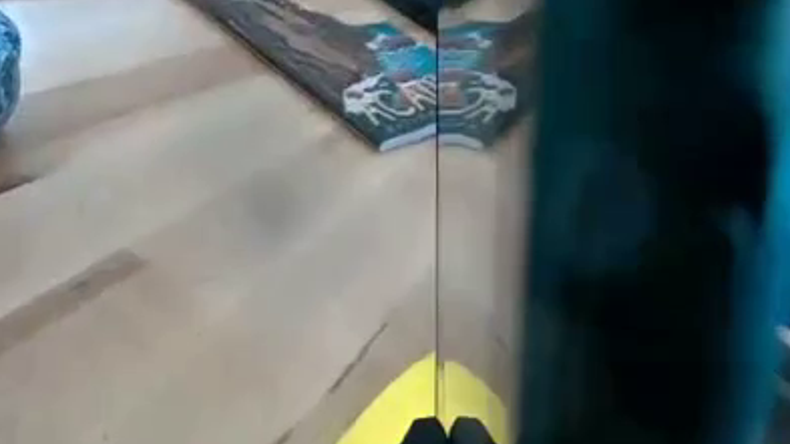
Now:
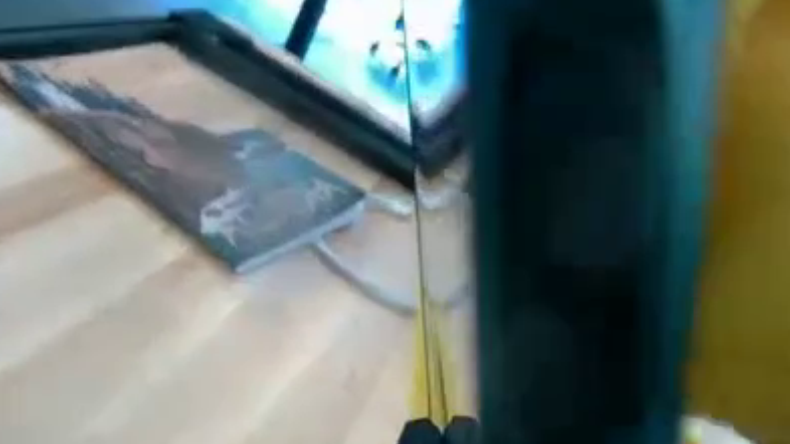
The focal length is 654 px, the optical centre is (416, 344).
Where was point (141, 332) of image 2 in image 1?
[302, 193]
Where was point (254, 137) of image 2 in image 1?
[382, 31]
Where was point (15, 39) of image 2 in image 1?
out of view
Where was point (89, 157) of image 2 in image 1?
[238, 37]
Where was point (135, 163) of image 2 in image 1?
[280, 45]
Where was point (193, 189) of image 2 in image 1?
[334, 73]
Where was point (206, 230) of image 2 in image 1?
[349, 109]
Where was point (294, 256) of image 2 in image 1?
[432, 139]
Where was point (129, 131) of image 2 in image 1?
[271, 16]
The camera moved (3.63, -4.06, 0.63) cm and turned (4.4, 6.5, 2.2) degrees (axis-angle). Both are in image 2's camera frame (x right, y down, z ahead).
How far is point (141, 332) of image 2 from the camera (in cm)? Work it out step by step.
Match in image 1: (302, 193)
Lens distortion: small
Without the rotation = (302, 193) rotated by (-4.4, -6.5, -2.2) degrees = (221, 248)
Parallax in y = 248 - 332 = -84 px
Pixels from centre = 248 - 344 = -96 px
Depth = (focal length * move down - pixels from centre * move ahead) / parallax = (654 * (-4.06) - (-96) * 0.63) / (-84) = (-2655.24 - (-60.48)) / (-84) = -2594.76 / (-84) = 30.9 cm
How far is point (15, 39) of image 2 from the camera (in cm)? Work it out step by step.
Match in image 1: out of view, so can't triangulate
Depth: about 43.3 cm
